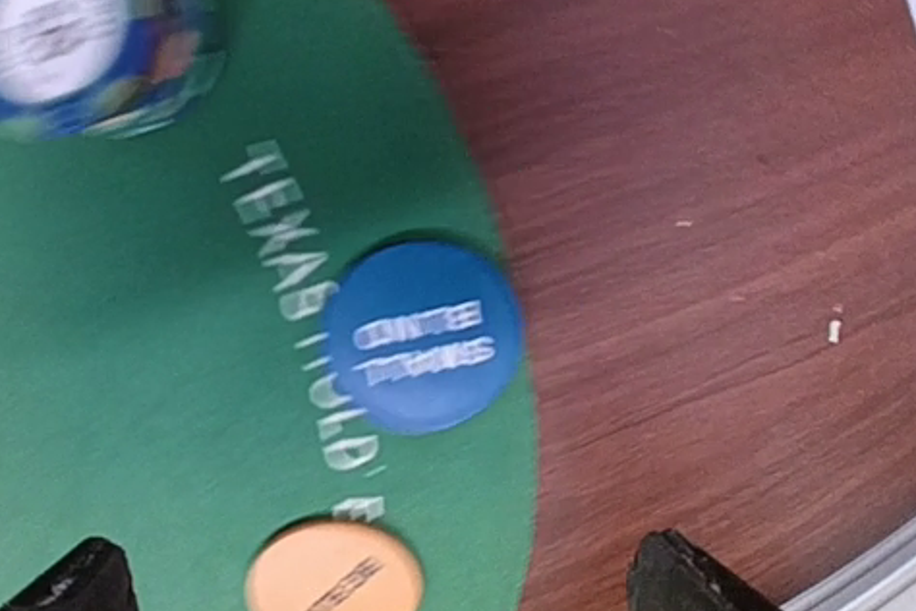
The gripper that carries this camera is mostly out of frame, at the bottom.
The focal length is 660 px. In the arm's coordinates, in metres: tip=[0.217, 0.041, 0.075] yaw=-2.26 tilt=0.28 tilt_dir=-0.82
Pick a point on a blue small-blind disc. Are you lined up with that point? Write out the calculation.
Blue small-blind disc: pixel (422, 320)
Going straight down, the gripper lands at: (370, 415)
Offset right in the picture: about 0.013 m
Offset up in the picture: about 0.025 m
Picture right, in the arm's axes = (cos(yaw), sin(yaw)) = (cos(-2.26), sin(-2.26)) = (-0.636, -0.772)
Picture up, in the arm's axes = (-sin(yaw), cos(yaw)) = (0.772, -0.636)
Move = offset right * picture right + offset up * picture up = 0.013 * (-0.636, -0.772) + 0.025 * (0.772, -0.636) = (0.011, -0.026) m
New position = tip + move = (0.217, 0.041) + (0.011, -0.026) = (0.228, 0.015) m
Distance to move = sqrt(0.011^2 + (-0.026)^2) = 0.028 m
Lined up (within 0.02 m)? 0.028 >= 0.02, so no
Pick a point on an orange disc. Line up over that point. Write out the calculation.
Orange disc: pixel (335, 586)
Going straight down, the gripper lands at: (370, 415)
Offset right in the picture: about -0.012 m
Offset up in the picture: about -0.055 m
Picture right, in the arm's axes = (cos(yaw), sin(yaw)) = (cos(-2.26), sin(-2.26)) = (-0.636, -0.772)
Picture up, in the arm's axes = (-sin(yaw), cos(yaw)) = (0.772, -0.636)
Move = offset right * picture right + offset up * picture up = -0.012 * (-0.636, -0.772) + (-0.055) * (0.772, -0.636) = (-0.035, 0.044) m
New position = tip + move = (0.217, 0.041) + (-0.035, 0.044) = (0.182, 0.085) m
Distance to move = sqrt((-0.035)^2 + 0.044^2) = 0.056 m
Lined up before the move (within 0.02 m)? 0.056 >= 0.02, so no
